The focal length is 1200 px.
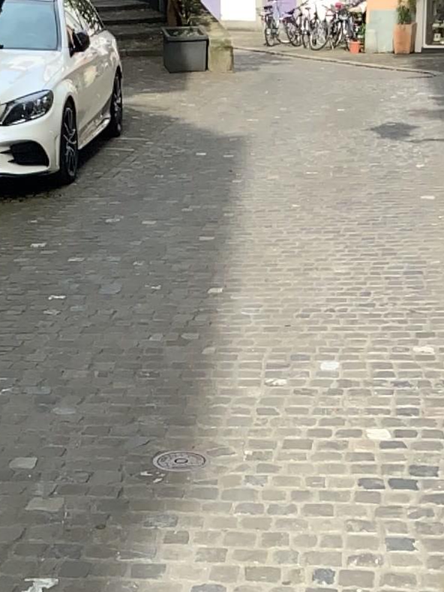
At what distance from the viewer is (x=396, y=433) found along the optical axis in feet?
13.3

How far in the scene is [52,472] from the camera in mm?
3794

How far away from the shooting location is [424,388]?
175 inches

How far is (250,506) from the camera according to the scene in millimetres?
3532
